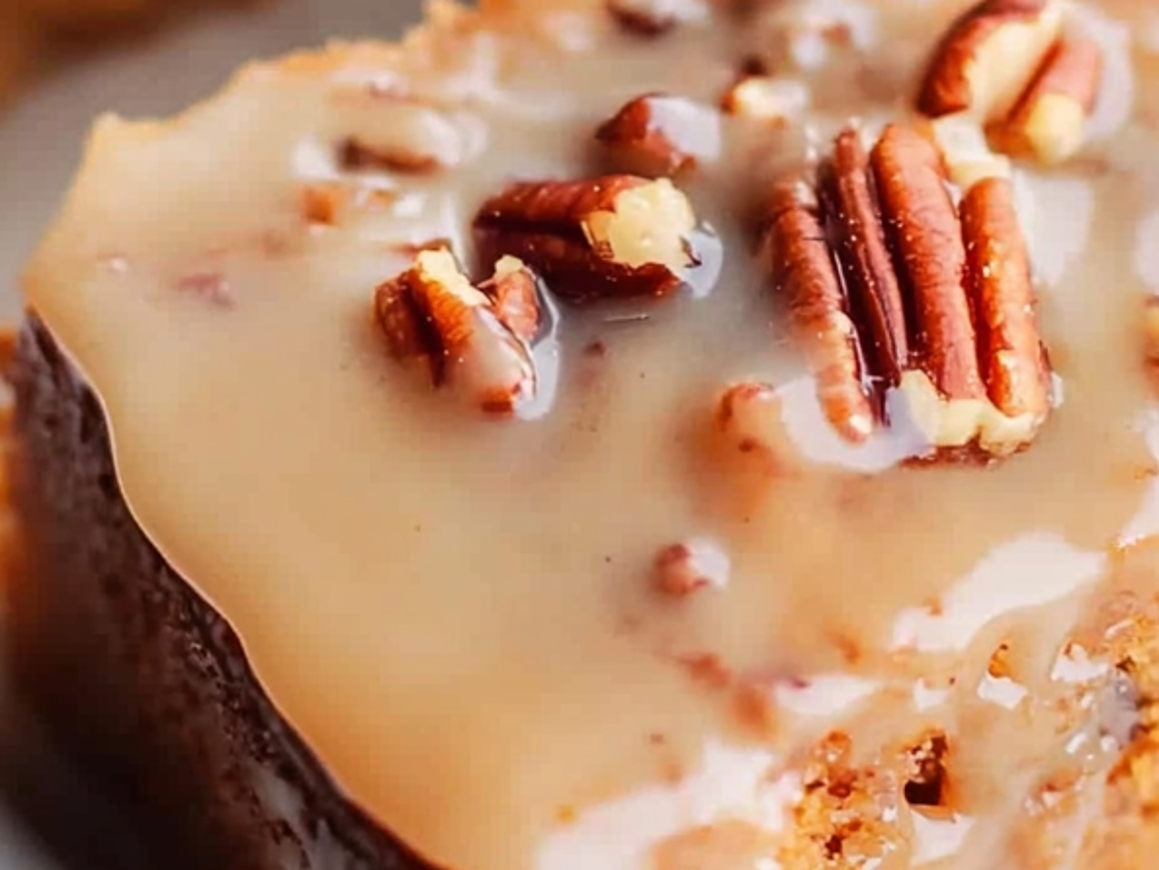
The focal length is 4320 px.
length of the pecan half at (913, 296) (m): 0.02
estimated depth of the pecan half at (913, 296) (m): 0.27
